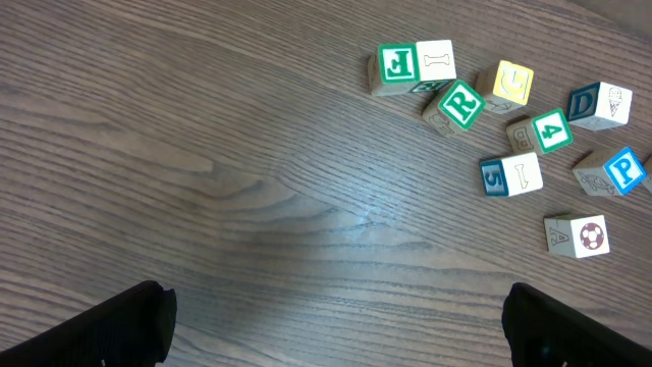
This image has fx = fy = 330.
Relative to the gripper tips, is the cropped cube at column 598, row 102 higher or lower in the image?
The cropped cube at column 598, row 102 is higher in the image.
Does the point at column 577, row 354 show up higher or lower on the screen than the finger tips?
The point at column 577, row 354 is lower in the photo.
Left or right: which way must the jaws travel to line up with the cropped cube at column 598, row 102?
Right, that's it.
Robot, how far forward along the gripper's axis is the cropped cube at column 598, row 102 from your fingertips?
Roughly 20 cm.
